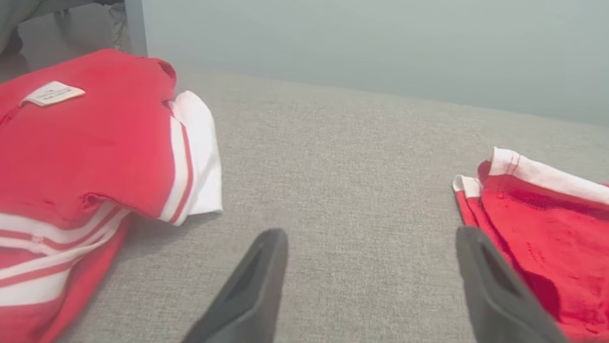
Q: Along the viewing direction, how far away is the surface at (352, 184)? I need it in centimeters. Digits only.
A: 29.2
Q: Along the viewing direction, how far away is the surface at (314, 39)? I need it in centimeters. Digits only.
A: 72.9
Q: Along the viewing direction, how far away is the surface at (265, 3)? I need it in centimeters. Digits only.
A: 71.0
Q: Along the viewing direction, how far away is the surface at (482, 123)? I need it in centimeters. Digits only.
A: 40.1
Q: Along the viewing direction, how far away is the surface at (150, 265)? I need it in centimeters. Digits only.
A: 23.0
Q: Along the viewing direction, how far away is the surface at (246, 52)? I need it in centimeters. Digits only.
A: 75.9
